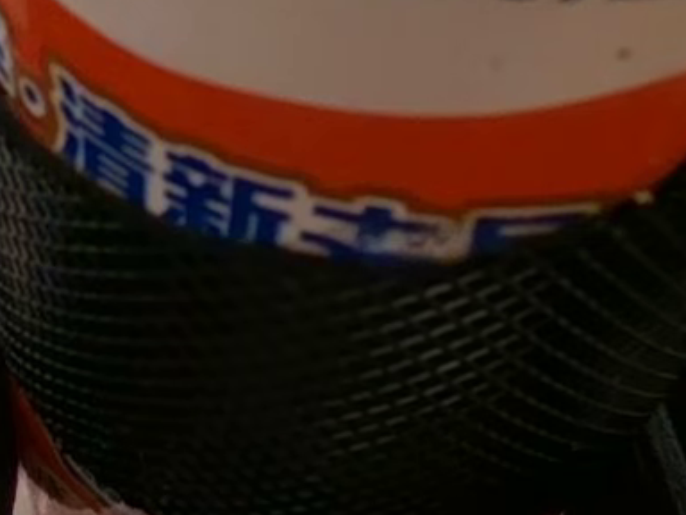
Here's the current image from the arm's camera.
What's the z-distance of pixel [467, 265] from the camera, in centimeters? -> 6.9
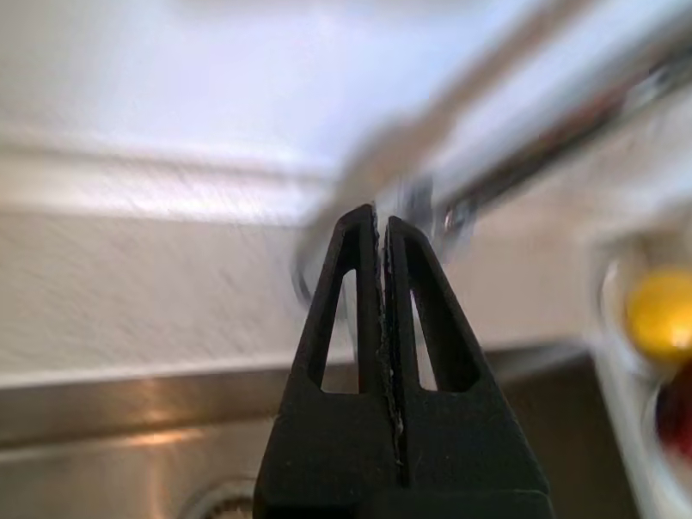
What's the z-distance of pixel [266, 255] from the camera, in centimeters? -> 34.5
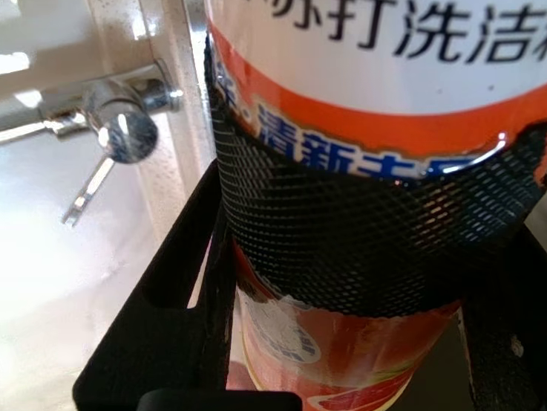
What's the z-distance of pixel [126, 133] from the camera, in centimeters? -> 38.3
